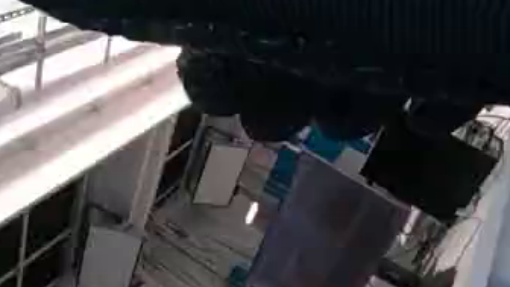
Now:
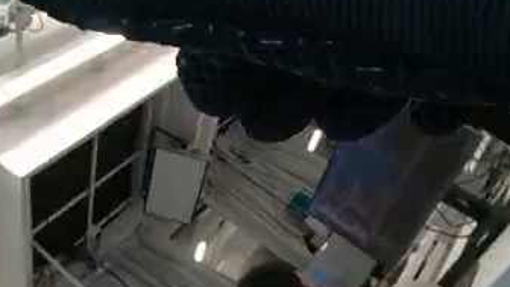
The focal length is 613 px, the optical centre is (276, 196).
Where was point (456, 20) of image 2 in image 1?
on the gripper
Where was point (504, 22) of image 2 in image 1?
on the gripper
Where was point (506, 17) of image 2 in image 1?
on the gripper
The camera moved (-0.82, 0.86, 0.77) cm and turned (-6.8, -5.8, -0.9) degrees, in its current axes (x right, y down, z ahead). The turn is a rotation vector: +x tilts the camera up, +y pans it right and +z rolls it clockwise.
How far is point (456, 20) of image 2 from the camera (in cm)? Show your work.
Same point in image 1: it moves with the camera, so can't triangulate
Depth ~ 6.3 cm
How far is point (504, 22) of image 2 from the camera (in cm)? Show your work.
Same point in image 1: it moves with the camera, so can't triangulate
Depth ~ 6.1 cm
